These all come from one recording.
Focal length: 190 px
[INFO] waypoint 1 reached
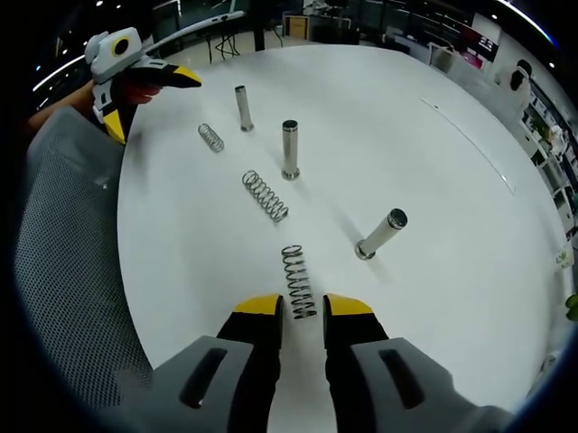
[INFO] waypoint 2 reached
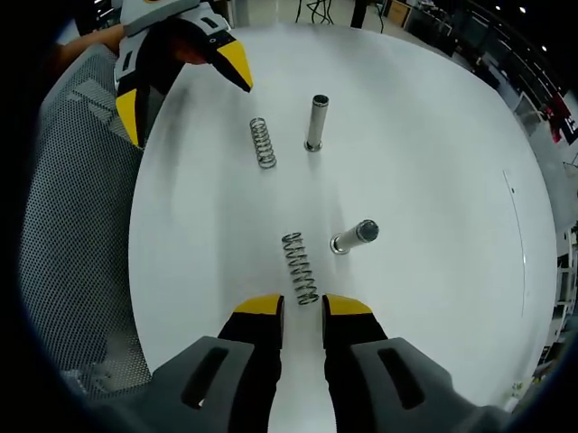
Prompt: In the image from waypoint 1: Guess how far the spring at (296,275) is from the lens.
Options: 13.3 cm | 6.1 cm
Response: 13.3 cm

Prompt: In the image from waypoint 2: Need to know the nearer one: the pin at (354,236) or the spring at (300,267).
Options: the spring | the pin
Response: the pin

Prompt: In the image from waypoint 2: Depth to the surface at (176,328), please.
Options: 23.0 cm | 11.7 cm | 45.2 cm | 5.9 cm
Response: 11.7 cm

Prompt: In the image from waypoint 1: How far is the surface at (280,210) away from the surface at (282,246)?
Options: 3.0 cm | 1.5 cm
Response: 3.0 cm

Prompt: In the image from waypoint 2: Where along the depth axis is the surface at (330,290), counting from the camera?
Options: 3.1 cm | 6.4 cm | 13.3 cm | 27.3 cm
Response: 13.3 cm

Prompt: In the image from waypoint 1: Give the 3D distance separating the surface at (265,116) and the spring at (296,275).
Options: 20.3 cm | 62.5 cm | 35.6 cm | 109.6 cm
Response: 20.3 cm

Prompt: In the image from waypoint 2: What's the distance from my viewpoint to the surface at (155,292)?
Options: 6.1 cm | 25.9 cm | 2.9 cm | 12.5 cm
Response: 12.5 cm

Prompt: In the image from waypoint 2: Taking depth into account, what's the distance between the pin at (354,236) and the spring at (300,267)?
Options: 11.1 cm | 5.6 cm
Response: 5.6 cm

